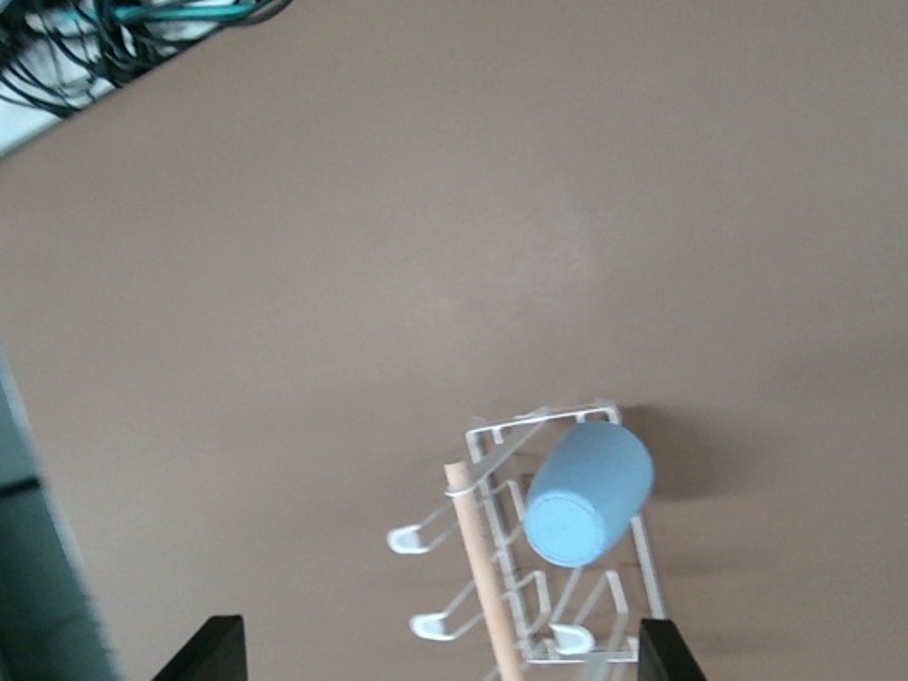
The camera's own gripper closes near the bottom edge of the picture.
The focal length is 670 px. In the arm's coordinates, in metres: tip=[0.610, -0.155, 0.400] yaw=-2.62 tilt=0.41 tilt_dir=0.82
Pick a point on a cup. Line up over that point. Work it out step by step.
Cup: at (590, 492)
Where the gripper would land: (666, 385)
Gap right in the picture ≈ -0.023 m
Gap up in the picture ≈ -0.042 m
Picture right, in the arm's axes = (cos(yaw), sin(yaw)) = (cos(-2.62), sin(-2.62)) = (-0.867, -0.498)
Picture up, in the arm's axes = (-sin(yaw), cos(yaw)) = (0.498, -0.867)
Move = gap right × picture right + gap up × picture up = -0.023 × (-0.867, -0.498) + (-0.042) × (0.498, -0.867) = (-0.001, 0.048) m
Goal = tip + move = (0.610, -0.155) + (-0.001, 0.048) = (0.609, -0.107) m
Length of the move = √((-0.001)² + 0.048²) = 0.048 m
Lined up to begin with (within 0.02 m)? 0.048 ≥ 0.02, so no
